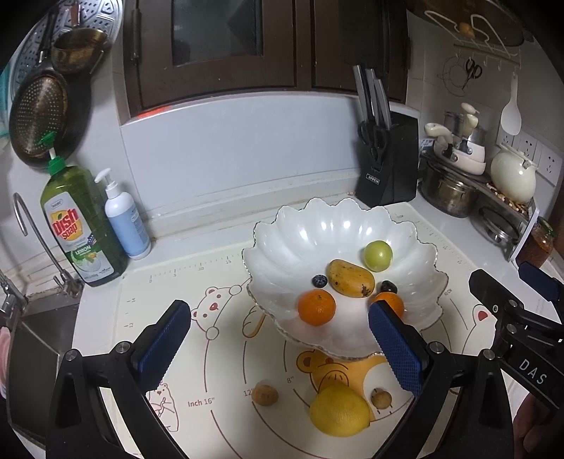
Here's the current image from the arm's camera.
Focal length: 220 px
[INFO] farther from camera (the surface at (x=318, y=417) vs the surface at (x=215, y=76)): surface at (x=215, y=76)
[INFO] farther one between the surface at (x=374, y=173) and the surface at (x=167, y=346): surface at (x=374, y=173)
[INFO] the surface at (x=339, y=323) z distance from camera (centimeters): 26.3
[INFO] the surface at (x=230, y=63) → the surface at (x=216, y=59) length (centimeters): 3.1
